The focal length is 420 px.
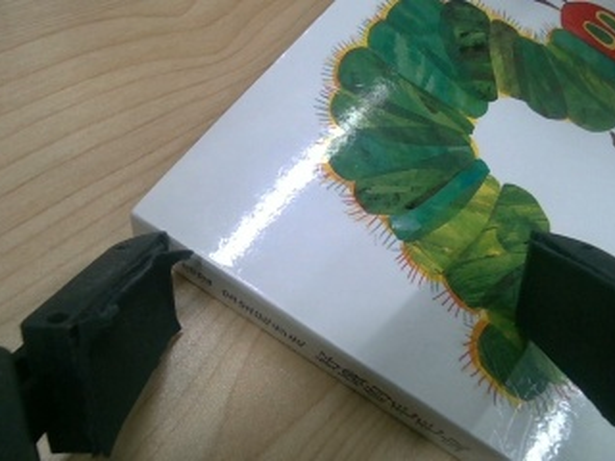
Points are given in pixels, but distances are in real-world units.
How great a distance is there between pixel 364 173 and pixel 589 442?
0.243 ft

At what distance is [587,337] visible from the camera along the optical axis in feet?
0.24

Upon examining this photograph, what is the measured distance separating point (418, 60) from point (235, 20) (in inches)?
3.18

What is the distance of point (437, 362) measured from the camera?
3.38 inches

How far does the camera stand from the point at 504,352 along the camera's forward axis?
0.09m

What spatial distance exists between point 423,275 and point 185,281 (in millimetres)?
58

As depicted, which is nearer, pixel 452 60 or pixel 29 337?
pixel 29 337

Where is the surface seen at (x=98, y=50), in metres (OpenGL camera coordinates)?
(-0.071, 0.062, -0.141)

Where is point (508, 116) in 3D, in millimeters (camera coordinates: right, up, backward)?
(62, 35, -128)

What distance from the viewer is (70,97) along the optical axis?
0.421 ft

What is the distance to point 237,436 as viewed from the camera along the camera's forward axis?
3.58 inches

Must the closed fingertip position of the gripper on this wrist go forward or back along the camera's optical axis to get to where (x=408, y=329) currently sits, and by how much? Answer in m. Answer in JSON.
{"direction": "back", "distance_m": 0.026}

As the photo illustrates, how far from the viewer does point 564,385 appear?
0.292 ft

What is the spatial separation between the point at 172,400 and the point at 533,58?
0.518 ft

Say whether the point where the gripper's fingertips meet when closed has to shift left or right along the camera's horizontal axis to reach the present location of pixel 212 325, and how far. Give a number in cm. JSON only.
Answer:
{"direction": "left", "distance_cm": 3.2}

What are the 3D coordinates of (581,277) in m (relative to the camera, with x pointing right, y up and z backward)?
(0.049, -0.008, -0.074)

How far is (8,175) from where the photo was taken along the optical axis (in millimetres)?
110

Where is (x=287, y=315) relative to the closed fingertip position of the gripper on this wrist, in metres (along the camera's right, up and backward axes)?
(-0.013, -0.011, 0.023)

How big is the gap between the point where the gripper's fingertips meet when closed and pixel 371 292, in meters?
0.03

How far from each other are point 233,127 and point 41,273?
5.8 centimetres

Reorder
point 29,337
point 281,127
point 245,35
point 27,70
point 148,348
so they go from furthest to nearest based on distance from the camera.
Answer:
point 245,35 → point 27,70 → point 281,127 → point 148,348 → point 29,337

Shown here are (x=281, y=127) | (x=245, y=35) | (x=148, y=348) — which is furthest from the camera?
(x=245, y=35)

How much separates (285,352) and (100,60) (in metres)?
0.12

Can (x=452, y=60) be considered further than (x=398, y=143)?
Yes

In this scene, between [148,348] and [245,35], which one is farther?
[245,35]

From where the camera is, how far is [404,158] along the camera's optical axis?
0.353ft

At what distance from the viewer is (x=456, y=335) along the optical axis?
89 millimetres
